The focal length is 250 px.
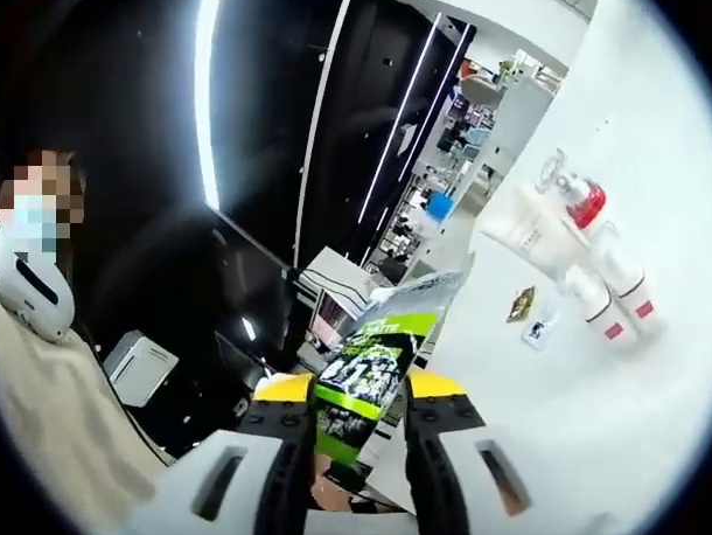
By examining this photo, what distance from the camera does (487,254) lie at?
2.230 ft

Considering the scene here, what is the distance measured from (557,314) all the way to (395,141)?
16.111 ft

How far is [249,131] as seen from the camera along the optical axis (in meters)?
1.88

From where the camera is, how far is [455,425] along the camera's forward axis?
6.2 cm

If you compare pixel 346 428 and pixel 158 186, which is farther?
pixel 158 186

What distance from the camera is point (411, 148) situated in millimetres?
4850

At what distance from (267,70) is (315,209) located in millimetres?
2464

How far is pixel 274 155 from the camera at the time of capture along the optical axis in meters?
2.36

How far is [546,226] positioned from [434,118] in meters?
5.50

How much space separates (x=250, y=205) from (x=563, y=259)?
2.81 meters

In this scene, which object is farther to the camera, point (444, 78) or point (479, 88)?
point (444, 78)

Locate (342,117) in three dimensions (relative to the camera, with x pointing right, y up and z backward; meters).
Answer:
(-0.187, 2.031, -2.886)

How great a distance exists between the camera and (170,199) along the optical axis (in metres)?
1.59

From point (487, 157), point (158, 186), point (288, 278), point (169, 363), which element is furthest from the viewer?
point (169, 363)

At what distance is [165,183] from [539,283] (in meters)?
2.28

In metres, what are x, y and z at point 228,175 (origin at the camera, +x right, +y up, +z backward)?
(-1.237, 0.883, -2.031)

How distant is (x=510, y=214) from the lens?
16.3 centimetres

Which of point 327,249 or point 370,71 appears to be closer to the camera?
point 370,71

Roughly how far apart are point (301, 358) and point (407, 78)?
5.43 meters

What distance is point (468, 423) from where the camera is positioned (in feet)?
0.20

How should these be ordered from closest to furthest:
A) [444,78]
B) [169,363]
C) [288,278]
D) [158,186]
[288,278] → [158,186] → [169,363] → [444,78]

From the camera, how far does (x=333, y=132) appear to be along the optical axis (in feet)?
9.75

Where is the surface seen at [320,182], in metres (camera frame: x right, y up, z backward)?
(-0.534, 1.265, -3.502)
